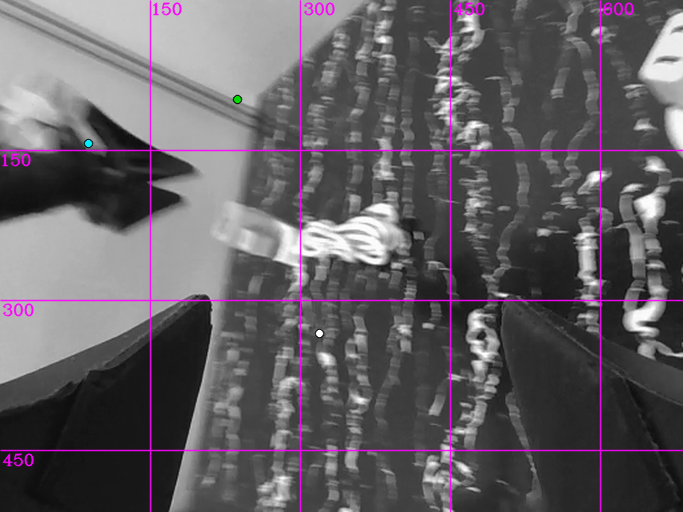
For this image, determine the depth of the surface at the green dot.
It's 100.5 centimetres away.
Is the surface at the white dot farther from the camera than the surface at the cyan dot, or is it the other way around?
Looks like the surface at the white dot.
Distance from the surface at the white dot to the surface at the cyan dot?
approx 31.3 centimetres
